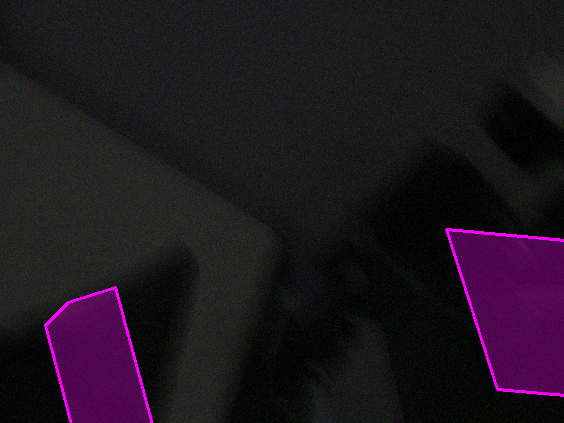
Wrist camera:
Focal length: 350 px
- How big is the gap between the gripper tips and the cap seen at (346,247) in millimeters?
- about 28 millimeters
